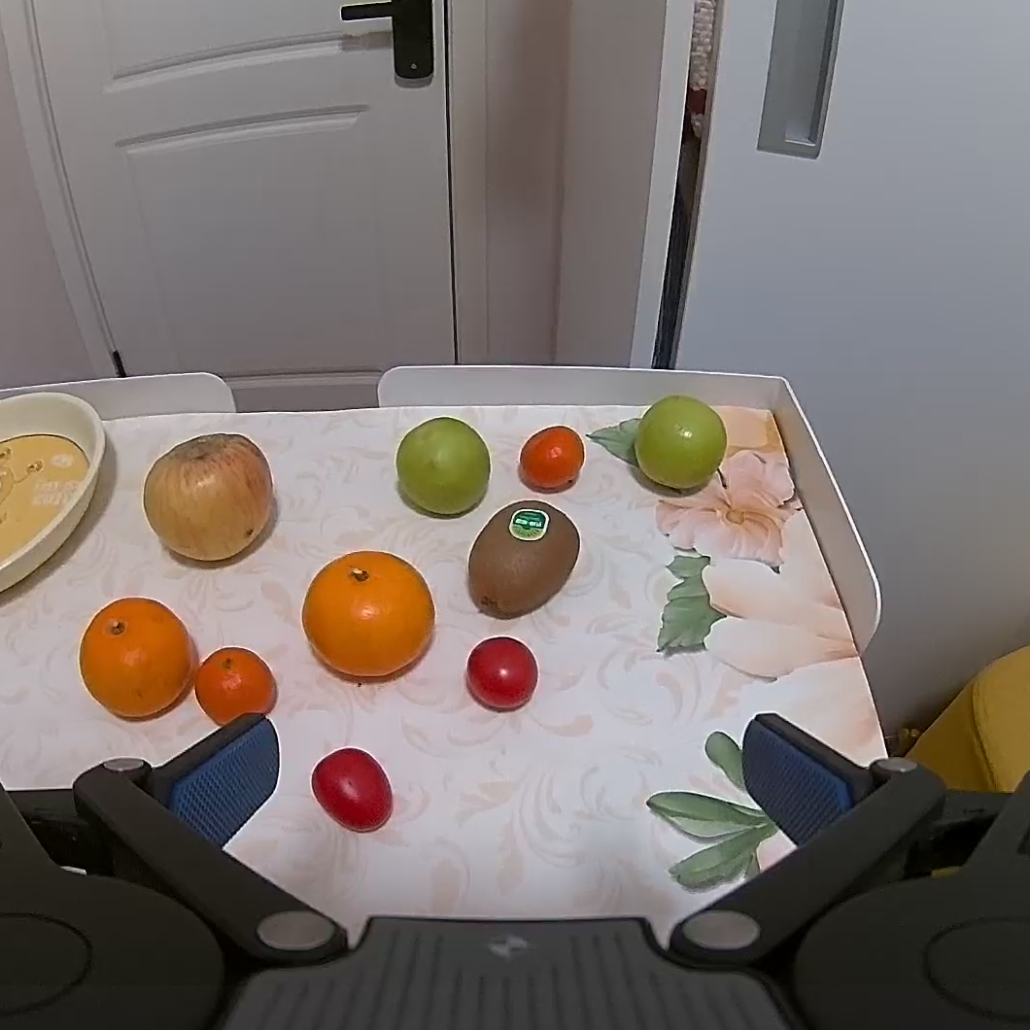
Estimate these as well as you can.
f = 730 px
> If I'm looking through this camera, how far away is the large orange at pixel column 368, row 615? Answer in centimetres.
It's 31.8cm away.
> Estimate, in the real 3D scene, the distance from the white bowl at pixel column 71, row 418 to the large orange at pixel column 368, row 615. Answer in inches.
That's roughly 12.4in.
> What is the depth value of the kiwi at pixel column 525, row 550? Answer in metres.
Looks like 0.357m.
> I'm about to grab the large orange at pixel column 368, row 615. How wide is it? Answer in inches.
I'd say 2.4in.
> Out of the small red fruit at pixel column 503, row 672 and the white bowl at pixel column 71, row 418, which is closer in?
The small red fruit is closest.
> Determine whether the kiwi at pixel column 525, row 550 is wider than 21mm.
yes
